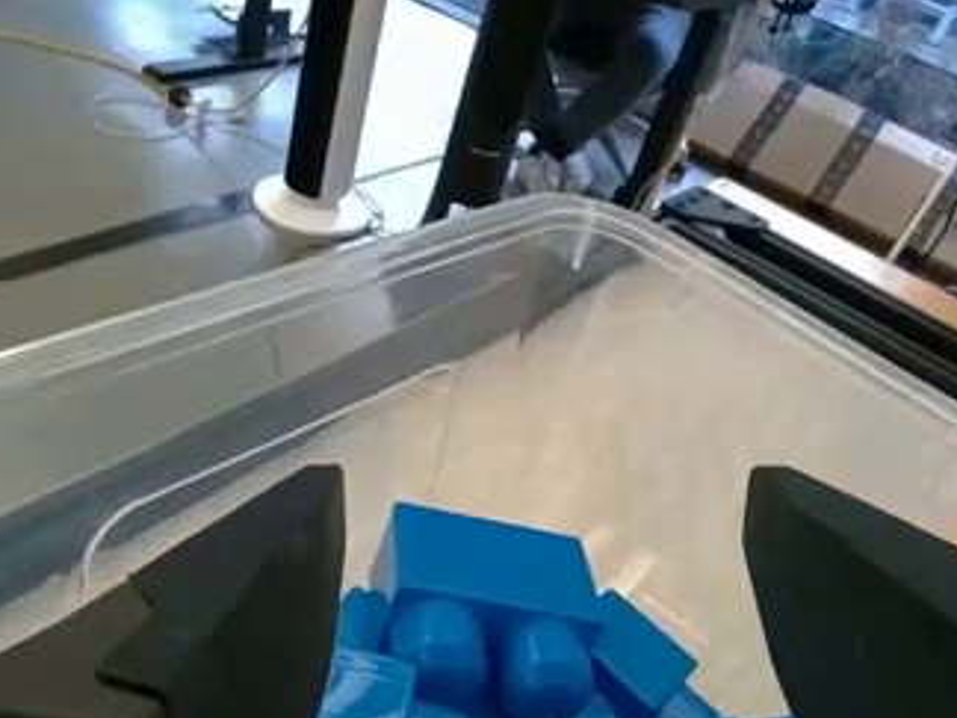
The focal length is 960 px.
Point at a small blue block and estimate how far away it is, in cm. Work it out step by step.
Position in the image: (435, 636)
Opposite edges: (394, 652), (485, 652)
Span in pixels = 485 - 394 = 91 px
Actual span ≈ 2.5 cm
Distance from the camera = focal length * actual span / span in pixels = 960 * 2.5 / 91 = 26.4 cm
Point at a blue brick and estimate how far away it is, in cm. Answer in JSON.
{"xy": [500, 565], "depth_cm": 29.0}
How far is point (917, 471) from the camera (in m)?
0.271
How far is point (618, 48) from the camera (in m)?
2.192
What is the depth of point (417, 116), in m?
2.894
